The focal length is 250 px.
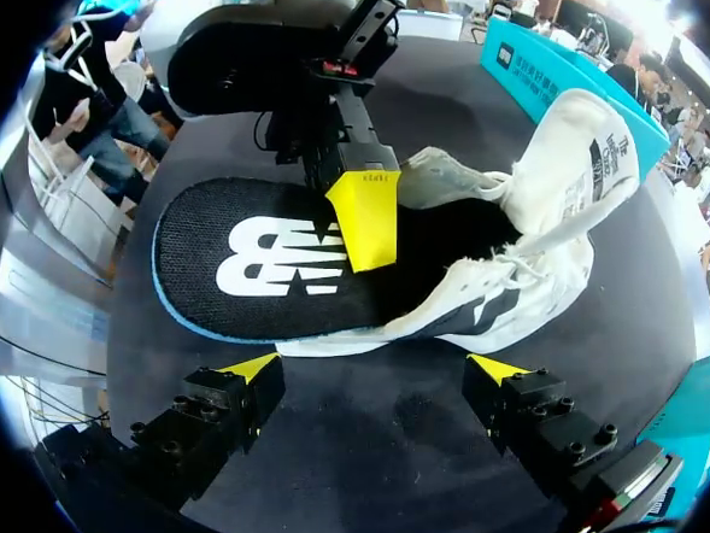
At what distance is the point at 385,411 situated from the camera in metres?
0.17

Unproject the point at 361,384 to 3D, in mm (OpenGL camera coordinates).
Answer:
(3, -88, -176)

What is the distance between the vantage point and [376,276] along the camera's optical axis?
4.14 inches

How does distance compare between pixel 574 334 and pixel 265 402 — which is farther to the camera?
pixel 574 334

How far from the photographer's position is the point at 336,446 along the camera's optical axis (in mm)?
156

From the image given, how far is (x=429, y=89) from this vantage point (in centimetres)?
33.5

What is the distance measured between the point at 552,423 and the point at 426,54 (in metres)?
0.66

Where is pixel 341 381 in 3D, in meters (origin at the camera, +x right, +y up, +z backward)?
(-0.011, -0.087, -0.177)

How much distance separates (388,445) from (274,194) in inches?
7.14

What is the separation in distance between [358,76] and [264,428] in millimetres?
242

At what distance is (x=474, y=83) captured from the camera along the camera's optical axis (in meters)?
0.35

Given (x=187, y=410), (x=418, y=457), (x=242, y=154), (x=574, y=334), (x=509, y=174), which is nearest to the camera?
(x=187, y=410)

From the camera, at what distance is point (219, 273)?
7.4cm

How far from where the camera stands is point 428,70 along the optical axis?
373 mm

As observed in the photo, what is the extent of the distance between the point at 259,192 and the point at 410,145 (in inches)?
9.41

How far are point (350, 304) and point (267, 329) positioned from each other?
3.3 centimetres

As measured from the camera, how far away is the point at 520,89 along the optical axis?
11.89 inches

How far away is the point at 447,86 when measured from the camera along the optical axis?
0.34 metres

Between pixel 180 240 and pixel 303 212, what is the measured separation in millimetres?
48

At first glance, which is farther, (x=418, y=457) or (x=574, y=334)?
(x=574, y=334)

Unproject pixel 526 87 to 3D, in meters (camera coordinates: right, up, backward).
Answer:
(0.292, 0.318, -0.283)

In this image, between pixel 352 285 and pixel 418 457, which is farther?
pixel 418 457

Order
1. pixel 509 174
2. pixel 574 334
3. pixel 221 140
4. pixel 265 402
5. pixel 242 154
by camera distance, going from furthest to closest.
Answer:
pixel 221 140
pixel 242 154
pixel 509 174
pixel 574 334
pixel 265 402
